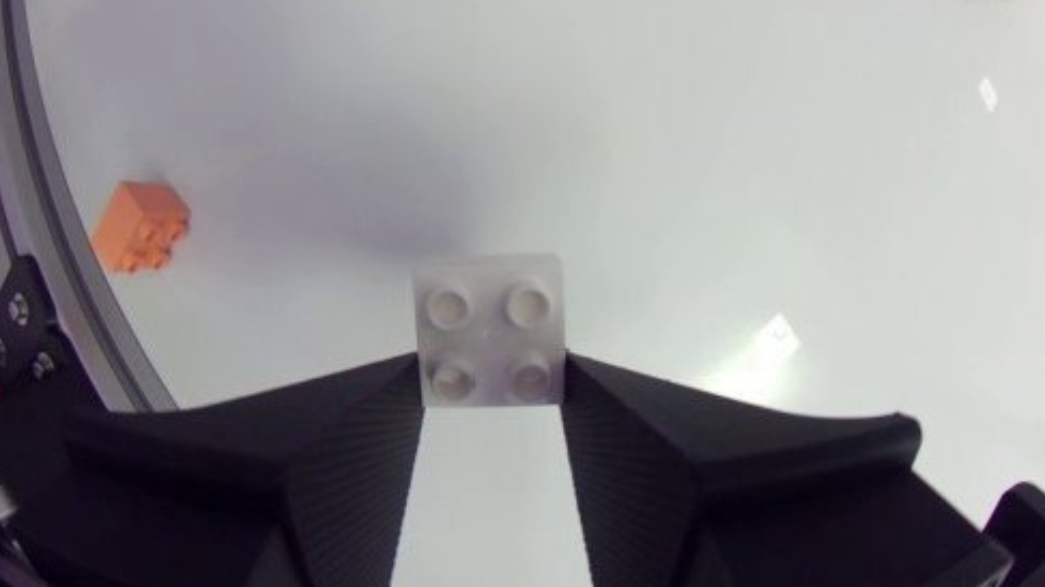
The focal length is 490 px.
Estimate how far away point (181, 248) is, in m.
0.175
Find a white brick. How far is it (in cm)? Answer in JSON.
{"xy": [491, 330], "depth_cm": 9.6}
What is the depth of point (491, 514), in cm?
17.1
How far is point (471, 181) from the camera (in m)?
0.168
